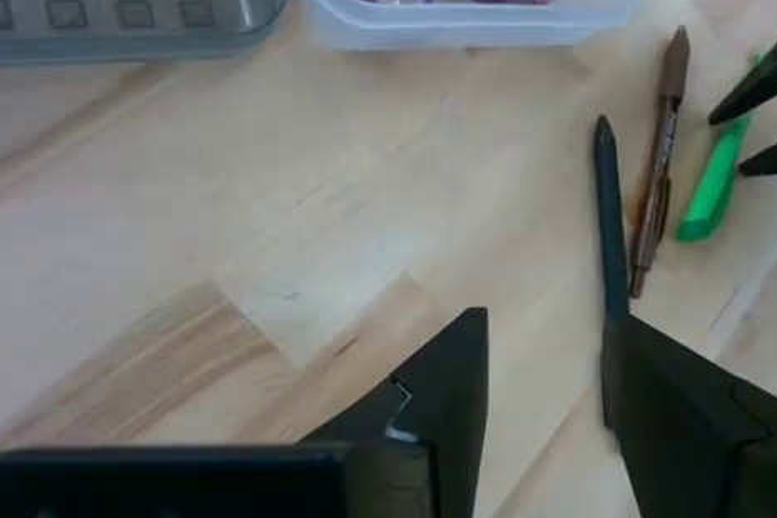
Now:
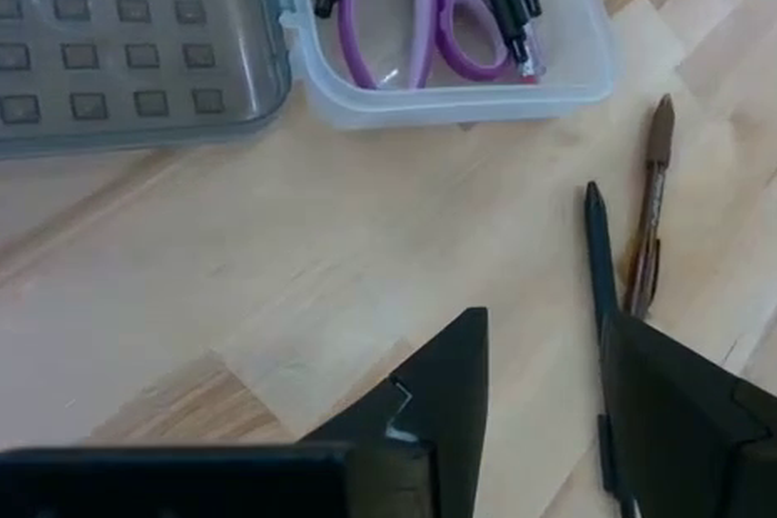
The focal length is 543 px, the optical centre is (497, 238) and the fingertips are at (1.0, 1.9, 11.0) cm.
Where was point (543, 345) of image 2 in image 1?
[548, 287]
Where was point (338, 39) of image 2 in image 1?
out of view
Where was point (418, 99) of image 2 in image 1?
[424, 17]
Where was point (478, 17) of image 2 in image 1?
out of view
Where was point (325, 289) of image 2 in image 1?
[323, 219]
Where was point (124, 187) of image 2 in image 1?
[110, 104]
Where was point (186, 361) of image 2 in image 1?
[183, 288]
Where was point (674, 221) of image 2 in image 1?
[685, 160]
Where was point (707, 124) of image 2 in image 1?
[723, 59]
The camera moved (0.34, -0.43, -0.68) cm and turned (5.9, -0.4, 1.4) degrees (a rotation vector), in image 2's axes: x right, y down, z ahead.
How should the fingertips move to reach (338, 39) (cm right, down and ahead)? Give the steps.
In image 1: out of view, so can't triangulate
Depth by eye ≈ 20.4 cm
Right of the camera = (x - centre x) * depth / focal length = (338 - 497) * 20.4 / 543 = -6.0 cm
Down from the camera = (y - centre y) * depth / focal length = (39 - 238) * 20.4 / 543 = -7.5 cm
Offset = (right, down, depth) - fingertips = (-6.0, -7.5, 20.4) - (1.0, 1.9, 11.0) = (-7.0, -9.4, 9.4) cm
Between the fingers? no
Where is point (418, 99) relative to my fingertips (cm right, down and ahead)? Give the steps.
In image 1: (424, 17)
Lens distortion: small, but there's too little parallax to triangulate reliably
Depth by eye ≈ 18.2 cm
Right of the camera = (x - centre x) * depth / focal length = (418 - 497) * 18.2 / 543 = -2.6 cm
Down from the camera = (y - centre y) * depth / focal length = (99 - 238) * 18.2 / 543 = -4.7 cm
Offset = (right, down, depth) - fingertips = (-2.6, -4.7, 18.2) - (1.0, 1.9, 11.0) = (-3.6, -6.6, 7.2) cm
Between the fingers? no
